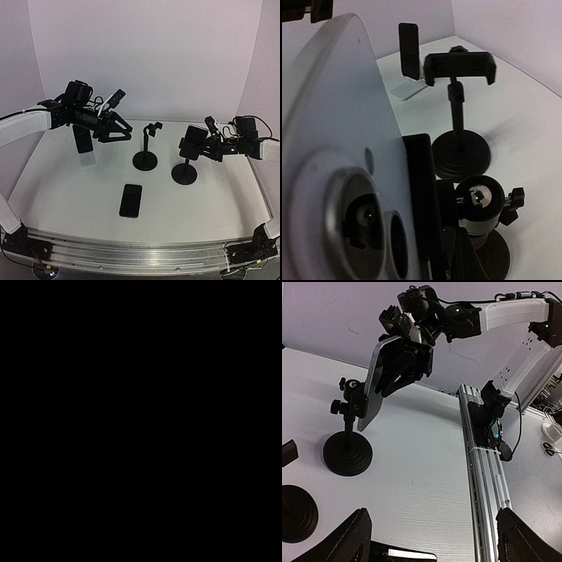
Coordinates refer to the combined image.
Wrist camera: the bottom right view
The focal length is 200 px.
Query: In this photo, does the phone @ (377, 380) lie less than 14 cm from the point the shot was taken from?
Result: No.
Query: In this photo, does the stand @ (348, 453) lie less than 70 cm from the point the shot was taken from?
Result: Yes.
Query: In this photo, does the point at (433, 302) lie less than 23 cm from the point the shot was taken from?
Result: No.
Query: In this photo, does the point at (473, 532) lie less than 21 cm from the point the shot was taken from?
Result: No.
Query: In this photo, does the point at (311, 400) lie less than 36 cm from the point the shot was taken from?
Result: No.
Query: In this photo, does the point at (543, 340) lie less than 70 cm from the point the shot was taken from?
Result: Yes.
